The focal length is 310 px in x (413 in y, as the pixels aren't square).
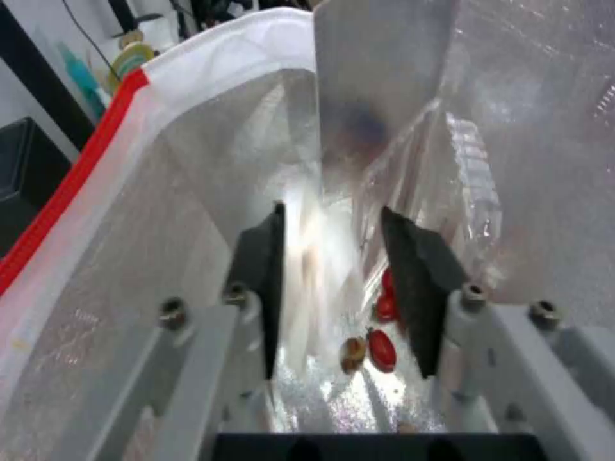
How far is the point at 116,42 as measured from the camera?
978mm

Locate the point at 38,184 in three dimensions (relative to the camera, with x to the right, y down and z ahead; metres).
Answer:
(-0.420, -0.056, 0.476)

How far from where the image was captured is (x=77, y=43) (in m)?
0.832

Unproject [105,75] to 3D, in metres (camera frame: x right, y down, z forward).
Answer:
(-0.575, -0.332, 0.865)

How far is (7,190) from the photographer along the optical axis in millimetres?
438

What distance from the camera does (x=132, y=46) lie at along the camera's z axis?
0.872 m

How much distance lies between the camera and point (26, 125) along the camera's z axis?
49.9cm

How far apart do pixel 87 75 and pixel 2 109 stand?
0.191 metres

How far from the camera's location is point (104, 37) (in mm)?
1010

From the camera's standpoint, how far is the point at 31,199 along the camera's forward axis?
1.492ft

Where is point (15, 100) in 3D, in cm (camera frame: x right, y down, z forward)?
(-63.3, -21.4, 66.2)

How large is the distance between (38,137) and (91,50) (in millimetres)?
510

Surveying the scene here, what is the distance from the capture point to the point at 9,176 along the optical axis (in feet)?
1.478

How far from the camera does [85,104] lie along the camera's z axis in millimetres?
760
